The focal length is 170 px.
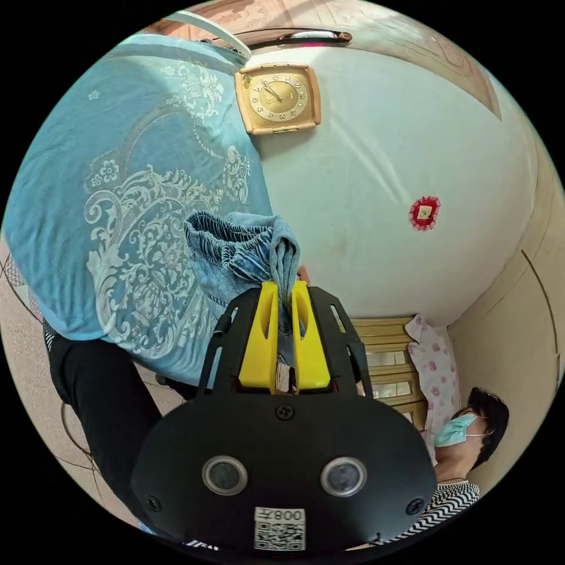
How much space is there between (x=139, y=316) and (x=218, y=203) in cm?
48.9

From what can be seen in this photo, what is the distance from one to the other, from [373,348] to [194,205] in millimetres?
2515

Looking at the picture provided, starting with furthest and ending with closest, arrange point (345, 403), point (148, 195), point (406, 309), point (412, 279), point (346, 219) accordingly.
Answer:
1. point (406, 309)
2. point (412, 279)
3. point (346, 219)
4. point (148, 195)
5. point (345, 403)

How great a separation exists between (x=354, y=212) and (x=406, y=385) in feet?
7.616

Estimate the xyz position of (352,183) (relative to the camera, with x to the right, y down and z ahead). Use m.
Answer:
(0.493, -0.765, 1.010)

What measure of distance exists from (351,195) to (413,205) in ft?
1.855

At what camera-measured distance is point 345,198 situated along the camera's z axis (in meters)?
1.109

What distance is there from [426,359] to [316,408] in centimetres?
288.5

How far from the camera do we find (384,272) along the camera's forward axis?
5.348ft

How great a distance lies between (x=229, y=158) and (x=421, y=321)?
3173 millimetres

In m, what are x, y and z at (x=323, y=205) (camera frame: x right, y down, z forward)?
(0.297, -0.641, 1.177)

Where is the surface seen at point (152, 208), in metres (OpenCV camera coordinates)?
(-0.258, -0.155, 0.238)

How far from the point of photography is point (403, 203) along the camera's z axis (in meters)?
1.039

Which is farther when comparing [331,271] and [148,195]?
[331,271]

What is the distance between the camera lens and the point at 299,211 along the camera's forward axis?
1234 millimetres

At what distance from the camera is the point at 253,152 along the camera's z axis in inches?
31.08

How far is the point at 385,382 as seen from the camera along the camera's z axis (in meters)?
1.784

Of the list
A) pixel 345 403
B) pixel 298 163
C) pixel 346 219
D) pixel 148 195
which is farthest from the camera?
pixel 346 219

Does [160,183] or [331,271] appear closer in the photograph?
[160,183]

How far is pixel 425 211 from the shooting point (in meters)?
1.029

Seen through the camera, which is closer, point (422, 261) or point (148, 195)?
point (148, 195)

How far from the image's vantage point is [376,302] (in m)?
2.059

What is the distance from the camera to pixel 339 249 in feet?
4.846
